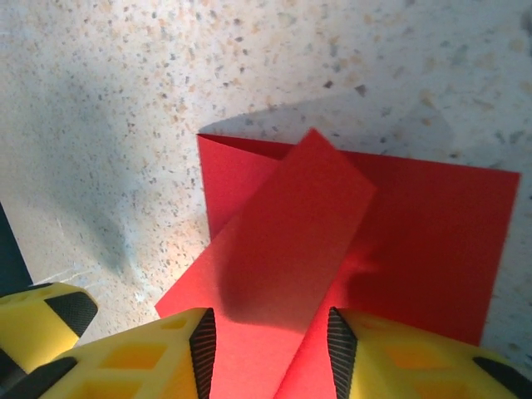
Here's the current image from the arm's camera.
Relative to the jaws and in their own frame, the paper at pixel x=264, y=273 is 0.002 metres left, 0.013 metres up and 0.006 metres forward.
